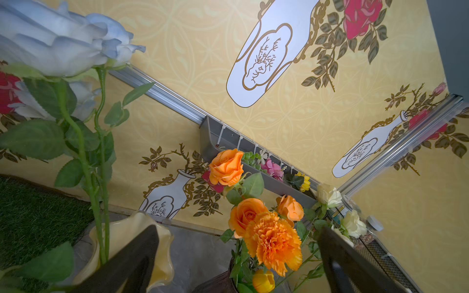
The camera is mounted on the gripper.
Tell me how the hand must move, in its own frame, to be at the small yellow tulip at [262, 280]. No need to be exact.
2 inches right, 9 inches down, 4 inches forward
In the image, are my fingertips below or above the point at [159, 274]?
above
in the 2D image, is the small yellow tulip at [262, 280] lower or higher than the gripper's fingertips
lower
